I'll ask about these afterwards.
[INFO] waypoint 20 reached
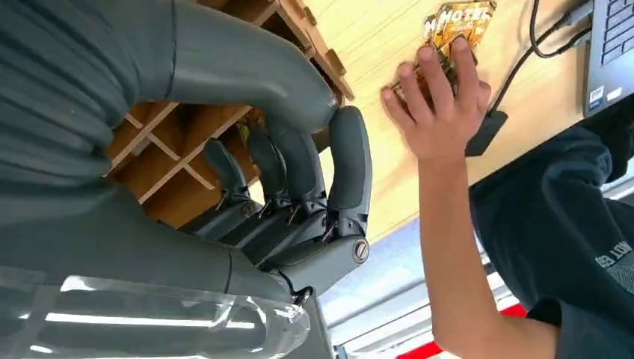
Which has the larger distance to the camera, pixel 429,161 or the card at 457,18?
pixel 429,161
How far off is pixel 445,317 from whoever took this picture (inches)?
15 inches
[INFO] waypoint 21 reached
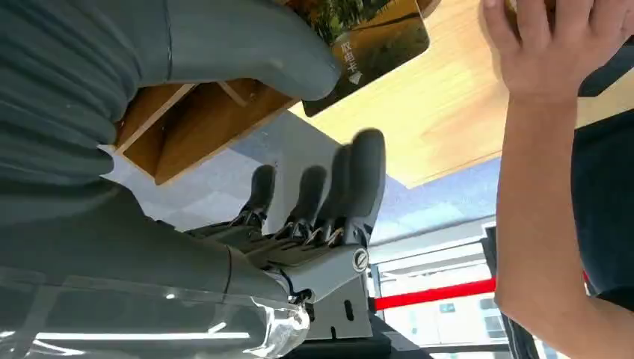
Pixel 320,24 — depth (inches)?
5 inches
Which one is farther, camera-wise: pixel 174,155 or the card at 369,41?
pixel 174,155
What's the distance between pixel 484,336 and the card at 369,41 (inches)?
127 inches
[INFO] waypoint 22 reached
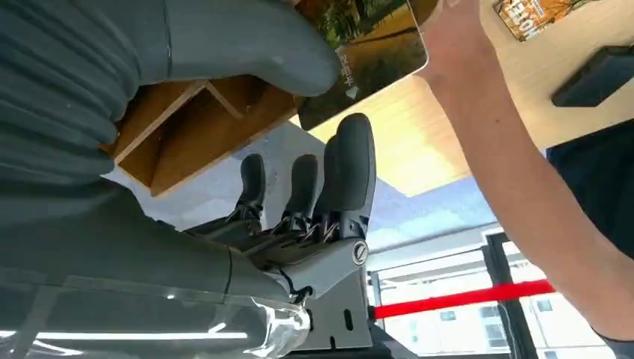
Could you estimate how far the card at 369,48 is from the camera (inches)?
4 inches
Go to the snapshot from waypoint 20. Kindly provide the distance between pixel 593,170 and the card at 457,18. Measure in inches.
19 inches
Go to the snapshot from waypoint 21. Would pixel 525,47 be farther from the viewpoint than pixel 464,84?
no
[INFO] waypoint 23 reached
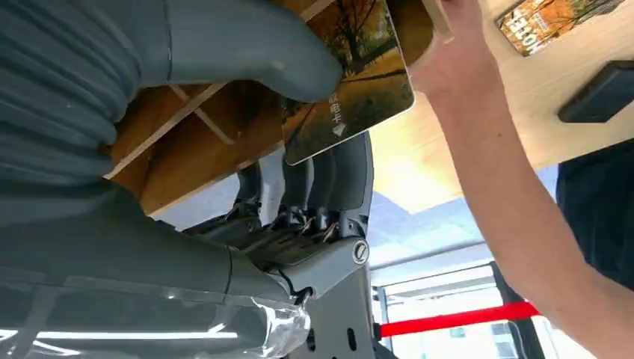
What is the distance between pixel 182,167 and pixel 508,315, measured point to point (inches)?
43 inches
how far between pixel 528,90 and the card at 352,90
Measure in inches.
11 inches
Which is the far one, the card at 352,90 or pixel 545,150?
pixel 545,150
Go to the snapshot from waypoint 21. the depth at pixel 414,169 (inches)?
20 inches
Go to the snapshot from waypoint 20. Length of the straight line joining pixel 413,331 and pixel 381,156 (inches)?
124 inches
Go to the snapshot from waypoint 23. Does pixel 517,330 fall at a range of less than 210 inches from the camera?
yes
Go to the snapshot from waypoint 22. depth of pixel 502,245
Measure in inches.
113 inches
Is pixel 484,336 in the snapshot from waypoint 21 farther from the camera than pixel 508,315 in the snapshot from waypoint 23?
yes
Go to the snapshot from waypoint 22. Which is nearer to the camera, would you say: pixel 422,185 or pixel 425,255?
pixel 422,185
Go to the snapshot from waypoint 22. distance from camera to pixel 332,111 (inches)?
5 inches
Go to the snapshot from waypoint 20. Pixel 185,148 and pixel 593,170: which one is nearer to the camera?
pixel 185,148
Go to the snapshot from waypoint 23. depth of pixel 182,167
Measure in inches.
7 inches
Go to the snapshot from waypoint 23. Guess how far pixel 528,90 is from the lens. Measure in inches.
12 inches
